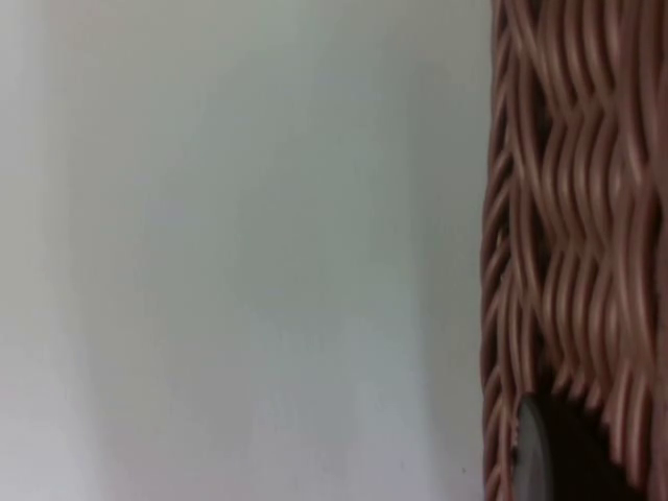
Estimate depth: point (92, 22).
22.8cm
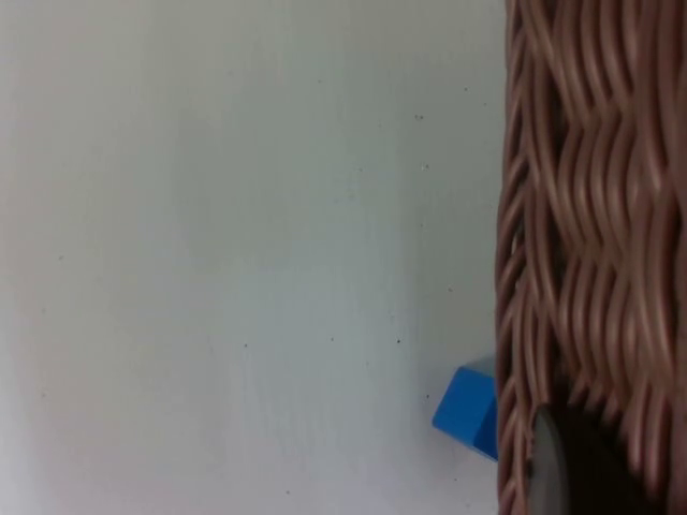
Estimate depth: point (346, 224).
25.4cm
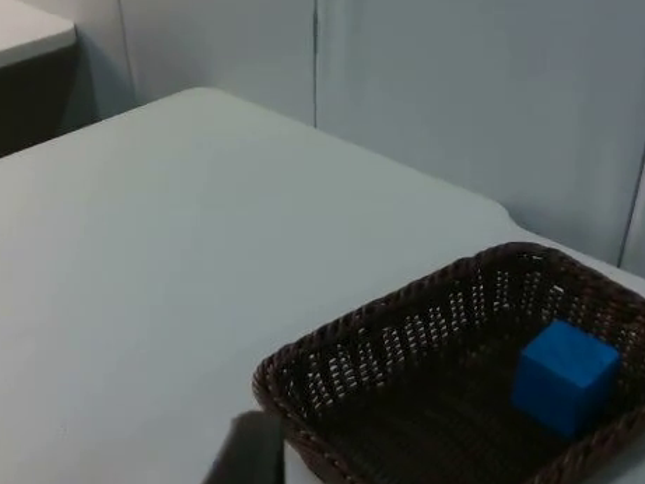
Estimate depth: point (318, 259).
81.7cm
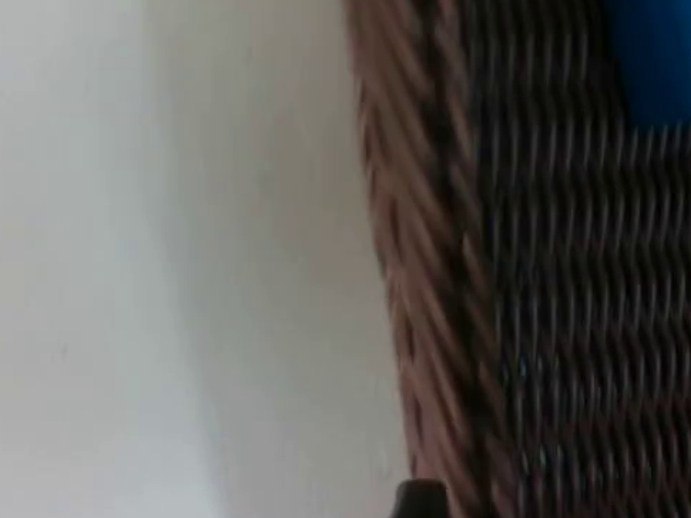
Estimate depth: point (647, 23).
21.7cm
